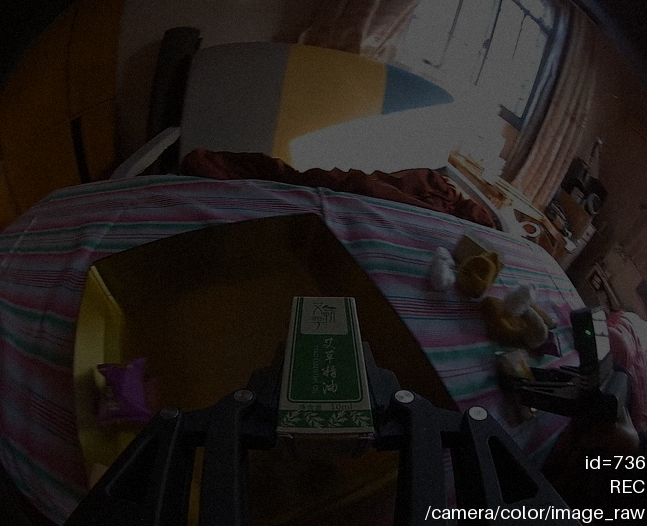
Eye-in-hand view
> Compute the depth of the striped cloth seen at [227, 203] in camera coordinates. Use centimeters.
36.8
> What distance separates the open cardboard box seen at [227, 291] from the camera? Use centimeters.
25.7
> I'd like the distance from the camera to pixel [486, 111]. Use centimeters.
96.0
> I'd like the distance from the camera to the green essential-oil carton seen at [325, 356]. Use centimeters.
9.1
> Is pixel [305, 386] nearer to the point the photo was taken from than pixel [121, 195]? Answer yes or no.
Yes.
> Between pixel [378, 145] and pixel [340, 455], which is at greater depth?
pixel [378, 145]
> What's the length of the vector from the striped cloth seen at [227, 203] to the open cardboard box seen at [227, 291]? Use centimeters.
18.6
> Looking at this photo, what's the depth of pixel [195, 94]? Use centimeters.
63.7
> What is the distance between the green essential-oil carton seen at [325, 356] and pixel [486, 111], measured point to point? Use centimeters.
167.2
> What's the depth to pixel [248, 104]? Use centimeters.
70.7
